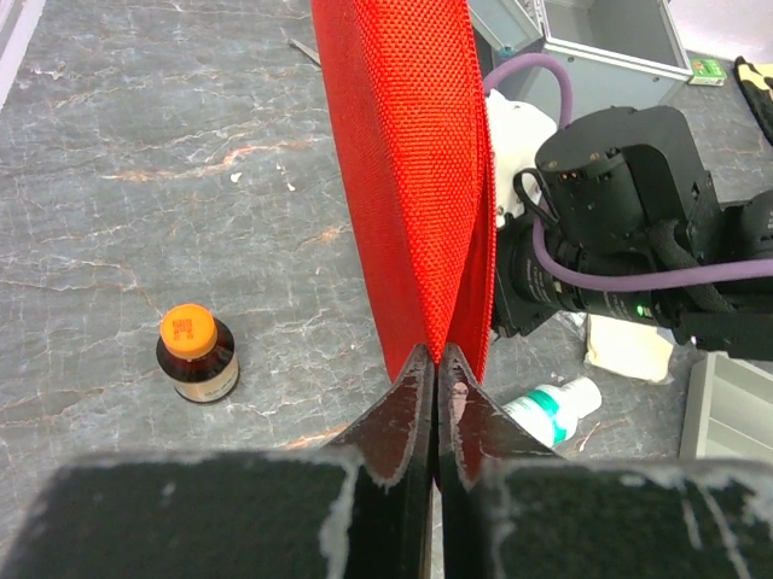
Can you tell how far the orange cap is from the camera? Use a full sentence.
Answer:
Along the camera's viewing axis, the orange cap is 293 millimeters out.
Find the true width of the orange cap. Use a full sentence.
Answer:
The orange cap is roughly 29 millimeters across.
